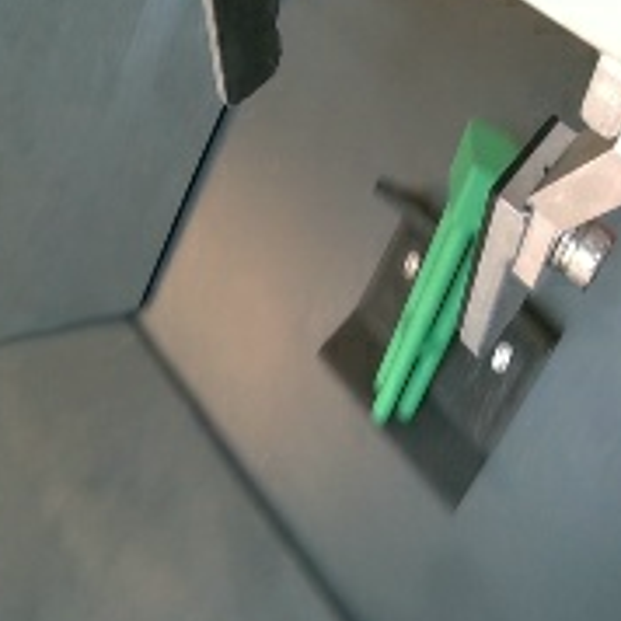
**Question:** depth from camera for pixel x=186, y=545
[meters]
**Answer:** 0.431 m

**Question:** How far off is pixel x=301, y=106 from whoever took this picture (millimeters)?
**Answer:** 422 mm

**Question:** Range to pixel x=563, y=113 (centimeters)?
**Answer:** 33.3 cm

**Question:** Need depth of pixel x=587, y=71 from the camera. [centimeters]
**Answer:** 32.5 cm

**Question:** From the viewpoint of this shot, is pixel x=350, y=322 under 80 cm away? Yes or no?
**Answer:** yes

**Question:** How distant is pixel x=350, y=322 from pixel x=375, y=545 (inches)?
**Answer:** 5.0 in

